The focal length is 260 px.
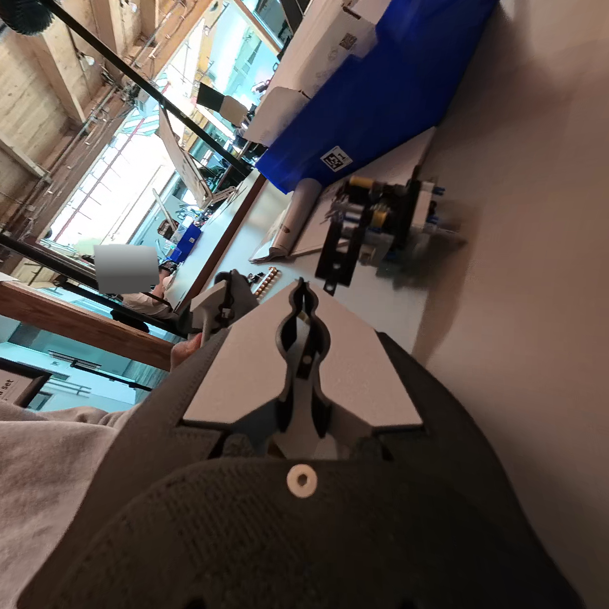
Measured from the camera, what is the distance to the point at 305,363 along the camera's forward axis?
144 millimetres

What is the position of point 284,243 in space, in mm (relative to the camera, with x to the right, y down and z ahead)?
(-29, -89, 375)

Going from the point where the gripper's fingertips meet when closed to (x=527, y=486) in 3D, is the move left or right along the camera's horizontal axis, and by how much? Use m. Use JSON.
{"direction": "right", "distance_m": 0.082}

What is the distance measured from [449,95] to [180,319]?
0.35 meters

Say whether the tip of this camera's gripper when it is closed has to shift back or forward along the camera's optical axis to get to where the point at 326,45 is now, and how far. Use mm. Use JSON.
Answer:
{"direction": "forward", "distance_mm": 70}

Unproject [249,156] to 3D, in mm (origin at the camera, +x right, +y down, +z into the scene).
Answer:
(-644, -1739, 3009)

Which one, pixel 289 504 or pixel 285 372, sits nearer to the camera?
pixel 289 504

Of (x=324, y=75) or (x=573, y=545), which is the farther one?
(x=324, y=75)

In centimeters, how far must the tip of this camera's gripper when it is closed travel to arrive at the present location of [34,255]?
92.4

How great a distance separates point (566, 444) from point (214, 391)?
124mm

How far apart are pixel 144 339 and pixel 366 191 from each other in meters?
2.05

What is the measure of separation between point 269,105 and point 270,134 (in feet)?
0.21

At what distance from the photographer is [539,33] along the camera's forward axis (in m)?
0.20

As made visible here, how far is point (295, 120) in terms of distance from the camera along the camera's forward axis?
0.31 metres

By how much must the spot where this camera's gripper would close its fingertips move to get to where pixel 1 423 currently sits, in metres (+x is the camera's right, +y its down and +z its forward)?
(-0.297, 0.131, 0.097)

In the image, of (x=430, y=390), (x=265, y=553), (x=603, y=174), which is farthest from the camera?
(x=603, y=174)

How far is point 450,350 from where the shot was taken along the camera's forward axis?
139mm

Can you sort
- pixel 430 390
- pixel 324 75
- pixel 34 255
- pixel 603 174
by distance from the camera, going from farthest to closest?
pixel 34 255
pixel 324 75
pixel 603 174
pixel 430 390

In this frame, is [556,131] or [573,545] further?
[556,131]

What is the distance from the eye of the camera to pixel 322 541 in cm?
4.3

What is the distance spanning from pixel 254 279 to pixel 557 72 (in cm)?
39.7

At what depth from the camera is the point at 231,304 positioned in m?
0.22

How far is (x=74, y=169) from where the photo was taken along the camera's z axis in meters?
4.80

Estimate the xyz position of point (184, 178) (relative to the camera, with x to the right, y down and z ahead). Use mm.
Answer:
(-681, -712, 1446)

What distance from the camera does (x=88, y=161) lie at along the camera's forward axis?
4.89 m

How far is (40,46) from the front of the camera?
125.76 inches

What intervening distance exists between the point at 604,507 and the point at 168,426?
132 mm
